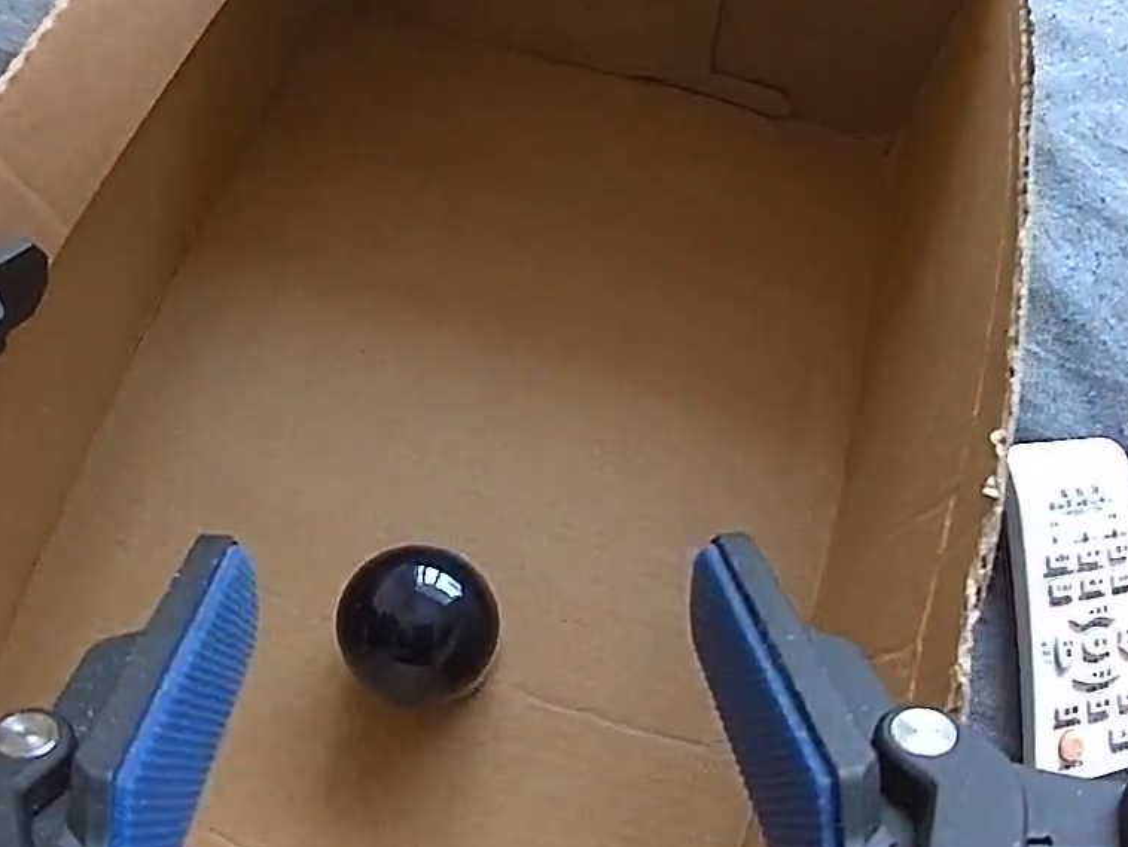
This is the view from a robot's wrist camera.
> Which side of the white remote is the midpoint between the white remote and the dark glossy ball, left or right?
left
> Suppose the white remote and the dark glossy ball switched positions. On which side of the white remote would the dark glossy ball then be, right or left?
right
> If this photo were flipped top-to-bottom, on which side would the open cardboard box at [1003, 238] appear, left or right?
right
